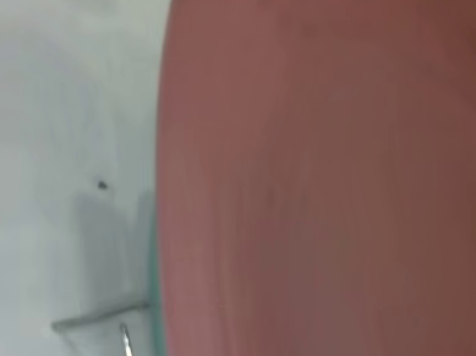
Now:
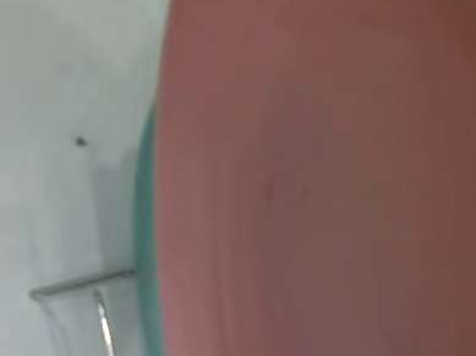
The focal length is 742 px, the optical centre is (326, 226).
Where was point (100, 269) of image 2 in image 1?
[117, 303]
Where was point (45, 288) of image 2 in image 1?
[65, 320]
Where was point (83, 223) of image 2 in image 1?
[101, 260]
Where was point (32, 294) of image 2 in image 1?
[53, 325]
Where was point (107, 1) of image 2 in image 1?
[124, 56]
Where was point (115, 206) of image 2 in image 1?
[130, 244]
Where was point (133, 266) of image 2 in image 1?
[147, 300]
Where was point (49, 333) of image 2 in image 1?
out of view
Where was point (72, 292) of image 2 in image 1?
[90, 325]
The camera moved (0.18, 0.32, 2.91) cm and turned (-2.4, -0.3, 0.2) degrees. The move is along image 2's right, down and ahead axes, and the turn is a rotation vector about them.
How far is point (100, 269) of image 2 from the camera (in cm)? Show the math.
Same point in image 1: (117, 303)
Lens distortion: small
Without the rotation = (117, 303) rotated by (2.4, 0.3, -0.2) degrees = (122, 272)
Disparity in x = 122 − 100 = 22 px
Pixels from centre = 122 − 326 = -204 px
Depth = (focal length × move right − pixels from centre × move ahead) ÷ disparity = (742 × 0.18 − (-204) × 2.91) ÷ 22 = (133.56 − (-593.64)) ÷ 22 = 727.2 ÷ 22 = 33.1 cm
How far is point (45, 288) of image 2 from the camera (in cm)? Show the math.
Same point in image 1: (65, 320)
Lens distortion: small
Without the rotation = (65, 320) rotated by (2.4, 0.3, -0.2) degrees = (71, 289)
Disparity in x = 71 − 45 = 26 px
Pixels from centre = 71 − 326 = -255 px
Depth = (focal length × move right − pixels from centre × move ahead) ÷ disparity = (742 × 0.18 − (-255) × 2.91) ÷ 26 = (133.56 − (-742.05)) ÷ 26 = 875.61 ÷ 26 = 33.7 cm
